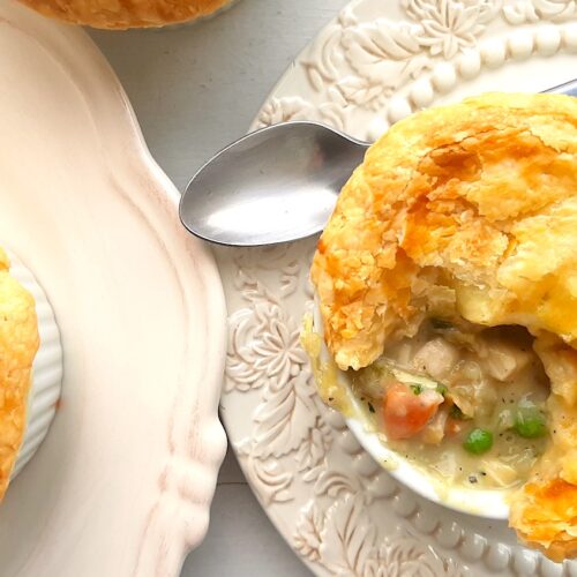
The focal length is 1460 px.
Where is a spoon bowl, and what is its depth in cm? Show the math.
Pixel: (270, 186)
Opposite edges: (182, 223), (367, 144)
Apparent size = √((367 - 182)² + (223 - 144)²) = 201 px
Real size ≈ 6.5 cm
Distance from the camera = focal length × real size / apparent size = 1460 × 6.5 / 201 = 47.2 cm
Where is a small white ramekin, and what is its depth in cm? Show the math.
Pixel: (40, 369)
Opposite edges: (13, 254), (20, 471)
Apparent size = √((20 - 13)² + (471 - 254)²) = 217 px
Real size ≈ 6.9 cm
Distance from the camera = focal length × real size / apparent size = 1460 × 6.9 / 217 = 46.4 cm
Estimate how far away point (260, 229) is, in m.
0.471
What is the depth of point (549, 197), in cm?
41.3
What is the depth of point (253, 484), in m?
0.472
